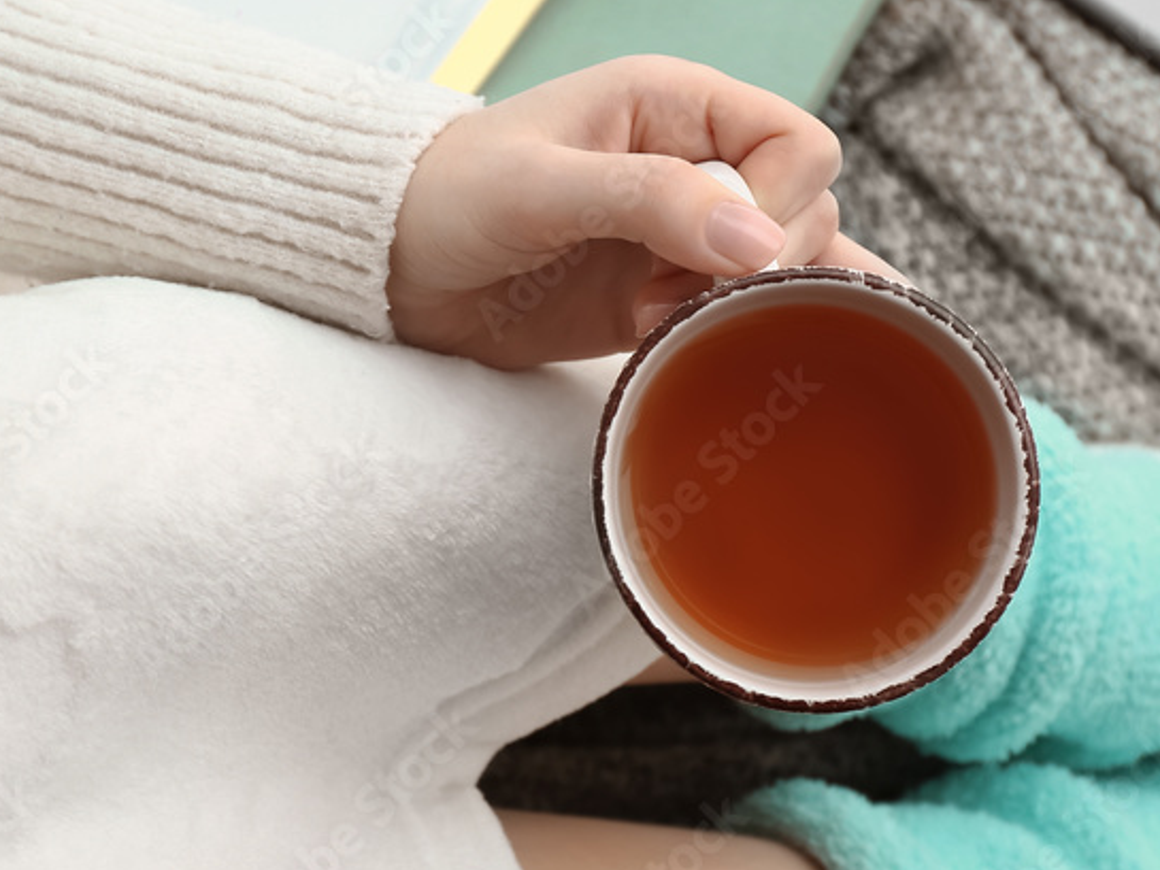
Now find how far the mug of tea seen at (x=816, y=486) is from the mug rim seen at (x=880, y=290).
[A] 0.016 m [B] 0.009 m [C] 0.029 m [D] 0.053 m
D
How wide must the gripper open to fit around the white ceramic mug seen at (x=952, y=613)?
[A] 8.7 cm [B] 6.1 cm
A
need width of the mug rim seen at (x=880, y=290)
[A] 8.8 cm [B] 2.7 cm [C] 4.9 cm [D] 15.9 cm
A
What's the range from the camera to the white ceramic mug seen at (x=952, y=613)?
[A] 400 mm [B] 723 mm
A
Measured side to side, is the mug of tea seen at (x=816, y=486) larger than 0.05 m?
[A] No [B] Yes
B
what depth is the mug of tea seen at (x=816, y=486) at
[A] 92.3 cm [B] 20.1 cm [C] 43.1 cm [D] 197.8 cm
C
